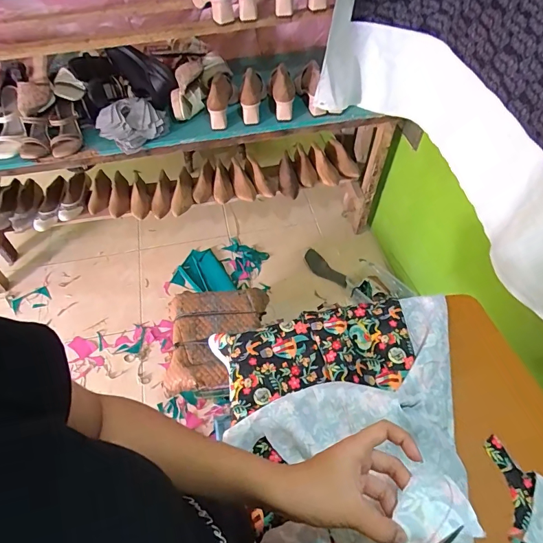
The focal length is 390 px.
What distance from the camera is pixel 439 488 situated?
34.0cm

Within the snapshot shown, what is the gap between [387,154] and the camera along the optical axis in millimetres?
1455

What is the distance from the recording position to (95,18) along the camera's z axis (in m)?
1.15

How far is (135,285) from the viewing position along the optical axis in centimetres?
164.1

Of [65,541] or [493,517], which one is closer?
[65,541]

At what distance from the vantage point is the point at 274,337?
26.66 inches

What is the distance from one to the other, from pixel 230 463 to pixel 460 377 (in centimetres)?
49.1

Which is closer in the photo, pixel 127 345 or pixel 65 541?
pixel 65 541

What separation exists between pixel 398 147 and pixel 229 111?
1.944 feet

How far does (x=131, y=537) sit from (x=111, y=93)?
1.27 m

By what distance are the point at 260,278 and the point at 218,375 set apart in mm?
622

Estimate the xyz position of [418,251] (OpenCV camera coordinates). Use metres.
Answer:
(0.563, -0.076, 1.551)

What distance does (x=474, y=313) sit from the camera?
77.9 cm

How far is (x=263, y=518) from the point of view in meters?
0.52

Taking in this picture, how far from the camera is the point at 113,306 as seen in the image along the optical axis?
1577mm

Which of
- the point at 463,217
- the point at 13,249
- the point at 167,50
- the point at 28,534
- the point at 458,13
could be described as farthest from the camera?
the point at 13,249

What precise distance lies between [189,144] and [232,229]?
24.81 inches

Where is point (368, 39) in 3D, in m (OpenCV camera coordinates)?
(0.276, -0.668, 1.177)

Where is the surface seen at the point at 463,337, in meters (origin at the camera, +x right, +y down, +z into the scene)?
(0.350, 0.122, 0.738)

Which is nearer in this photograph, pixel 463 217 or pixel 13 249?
pixel 463 217

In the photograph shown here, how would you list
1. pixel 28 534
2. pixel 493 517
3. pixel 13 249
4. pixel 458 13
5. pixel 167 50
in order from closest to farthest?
pixel 28 534 → pixel 493 517 → pixel 458 13 → pixel 167 50 → pixel 13 249

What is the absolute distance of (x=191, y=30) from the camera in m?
1.12

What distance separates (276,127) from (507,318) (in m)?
0.89
